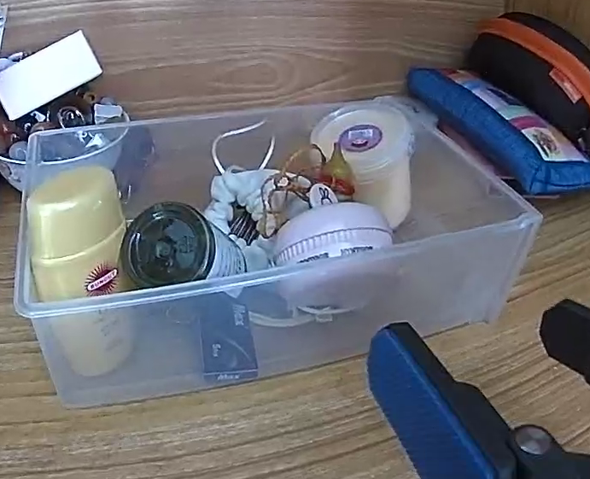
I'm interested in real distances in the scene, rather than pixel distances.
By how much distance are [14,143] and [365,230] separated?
23.2 centimetres

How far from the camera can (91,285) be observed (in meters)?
0.205

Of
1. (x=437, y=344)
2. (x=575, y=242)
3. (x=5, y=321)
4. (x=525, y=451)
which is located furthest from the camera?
(x=575, y=242)

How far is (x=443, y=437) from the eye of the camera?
8.5 cm

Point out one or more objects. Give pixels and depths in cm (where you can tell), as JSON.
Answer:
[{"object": "dark green jar", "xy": [174, 247], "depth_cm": 20.9}, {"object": "cream-filled cup", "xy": [366, 161], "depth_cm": 31.0}, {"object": "clear plastic bin", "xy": [452, 302]}, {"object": "yellow bottle", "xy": [80, 242], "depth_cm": 19.2}, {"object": "pink round case", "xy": [332, 234], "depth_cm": 24.0}]

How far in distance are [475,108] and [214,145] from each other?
25.1 centimetres

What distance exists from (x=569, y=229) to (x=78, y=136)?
392 mm

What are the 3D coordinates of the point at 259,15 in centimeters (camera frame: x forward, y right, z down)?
(41.4, -2.3, -18.7)

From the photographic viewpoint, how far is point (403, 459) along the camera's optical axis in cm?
22.9

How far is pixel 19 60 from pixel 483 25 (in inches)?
16.90

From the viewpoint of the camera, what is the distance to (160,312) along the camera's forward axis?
199 millimetres

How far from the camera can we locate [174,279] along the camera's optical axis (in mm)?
205

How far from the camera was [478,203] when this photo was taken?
0.305 metres

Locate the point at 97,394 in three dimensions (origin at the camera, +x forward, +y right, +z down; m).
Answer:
(0.221, -0.086, 0.073)

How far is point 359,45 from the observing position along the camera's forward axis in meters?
0.468

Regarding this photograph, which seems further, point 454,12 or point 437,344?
point 454,12

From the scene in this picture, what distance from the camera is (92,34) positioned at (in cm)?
36.5

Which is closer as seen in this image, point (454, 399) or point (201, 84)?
point (454, 399)
